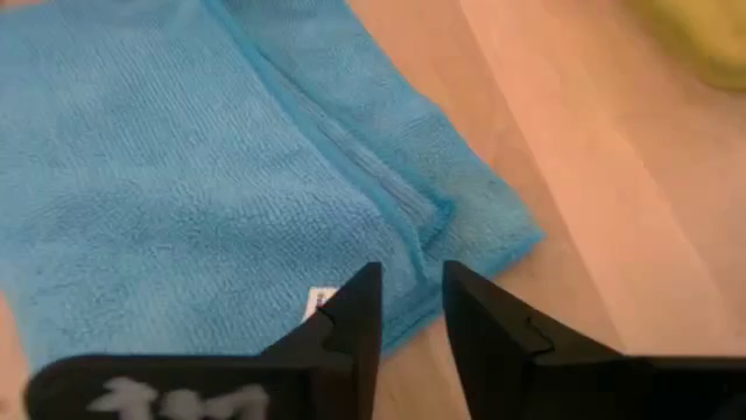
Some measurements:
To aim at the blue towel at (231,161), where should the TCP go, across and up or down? 0.064m to the left and 0.024m up
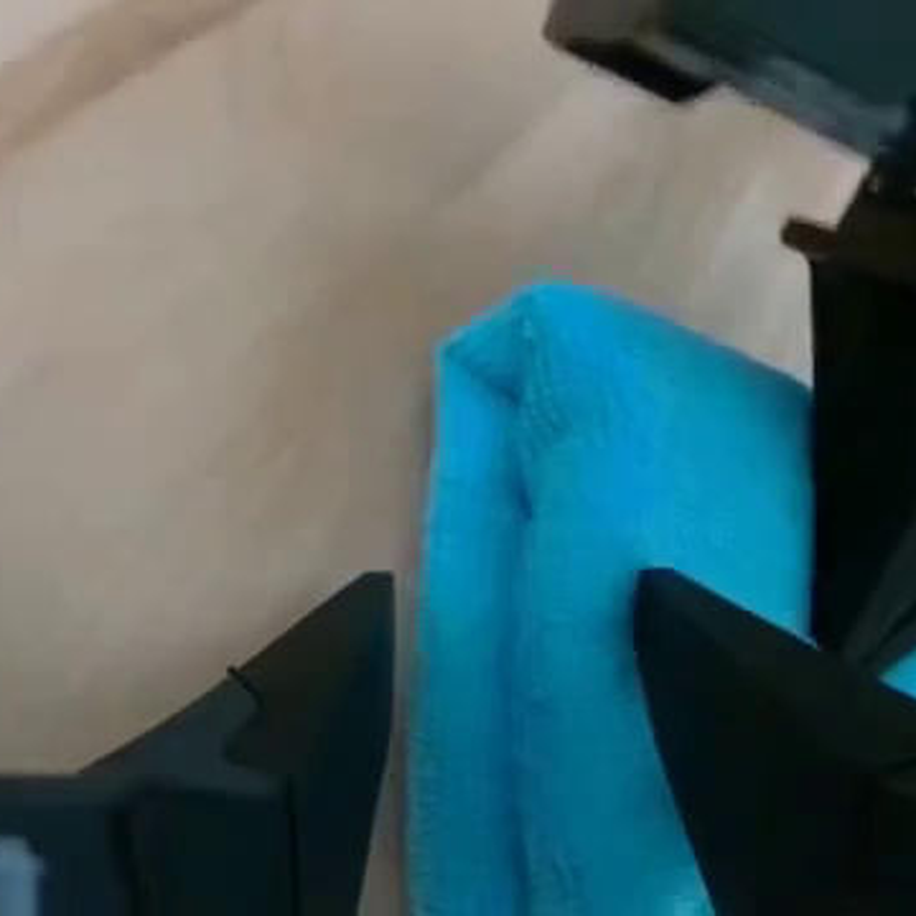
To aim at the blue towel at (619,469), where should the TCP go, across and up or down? 0.017m to the right and 0.012m up
